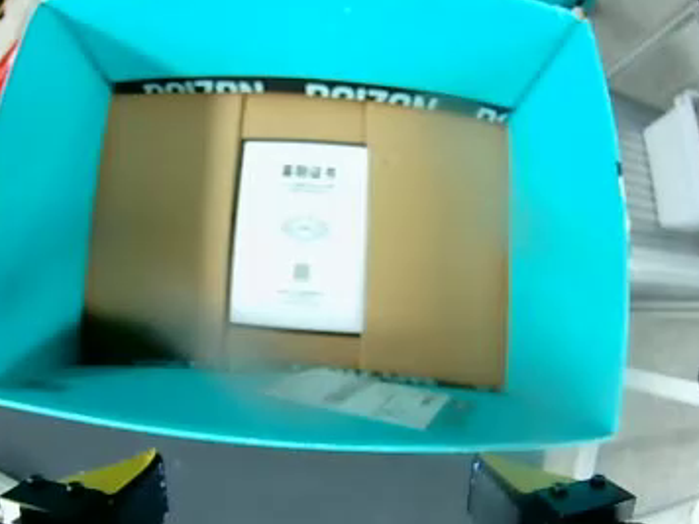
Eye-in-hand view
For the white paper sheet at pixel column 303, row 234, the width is 11.1 cm.
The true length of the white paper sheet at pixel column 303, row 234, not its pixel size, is 16.5 cm.
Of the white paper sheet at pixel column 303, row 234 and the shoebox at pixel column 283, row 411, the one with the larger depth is the white paper sheet.
